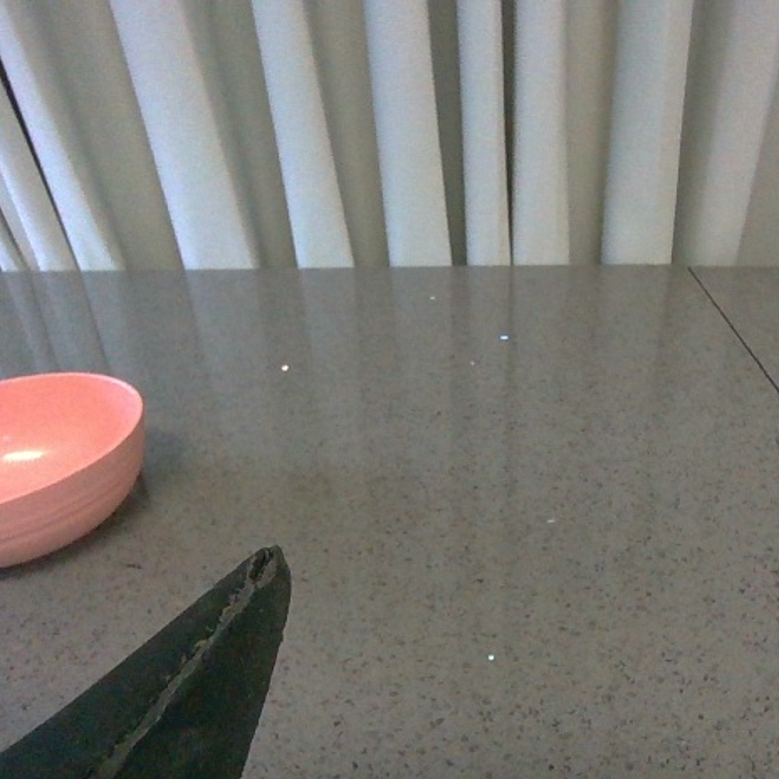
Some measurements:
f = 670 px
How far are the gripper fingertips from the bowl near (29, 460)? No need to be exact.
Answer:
The gap between the jaw tips and the bowl near (29, 460) is about 39 cm.
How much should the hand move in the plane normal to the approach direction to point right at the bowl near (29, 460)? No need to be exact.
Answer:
To center the bowl near (29, 460) on the tool axis, the gripper moves 27 cm left and 15 cm down.
